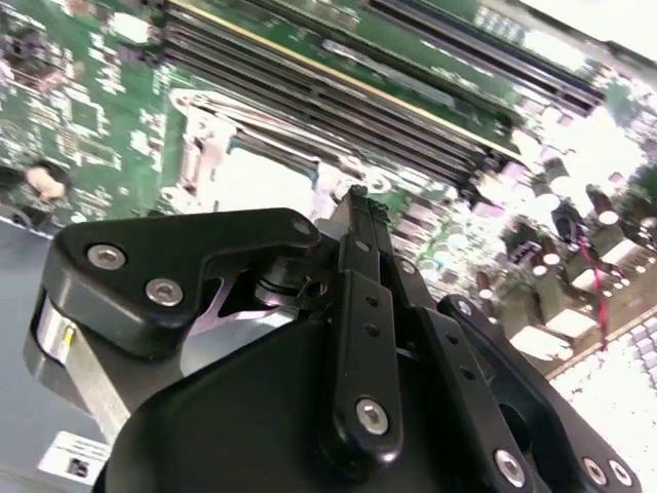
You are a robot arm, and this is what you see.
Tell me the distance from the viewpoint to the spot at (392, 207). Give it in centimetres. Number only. 19.3
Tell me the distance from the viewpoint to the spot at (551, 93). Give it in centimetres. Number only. 13.8
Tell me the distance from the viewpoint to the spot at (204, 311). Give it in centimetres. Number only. 9.4
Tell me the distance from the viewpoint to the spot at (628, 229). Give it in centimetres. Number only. 16.9
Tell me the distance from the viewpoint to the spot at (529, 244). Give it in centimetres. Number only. 18.0
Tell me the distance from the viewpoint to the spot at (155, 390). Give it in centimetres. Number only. 6.7
